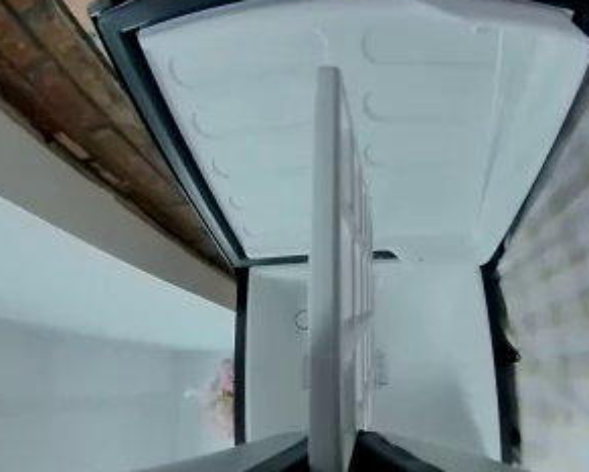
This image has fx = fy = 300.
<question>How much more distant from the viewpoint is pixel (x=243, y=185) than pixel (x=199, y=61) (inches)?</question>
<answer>6.0</answer>
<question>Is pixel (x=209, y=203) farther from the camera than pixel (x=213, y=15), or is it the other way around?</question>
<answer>pixel (x=209, y=203)</answer>
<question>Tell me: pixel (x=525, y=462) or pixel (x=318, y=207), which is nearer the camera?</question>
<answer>pixel (x=318, y=207)</answer>
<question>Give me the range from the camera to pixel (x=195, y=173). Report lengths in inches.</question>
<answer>16.3</answer>
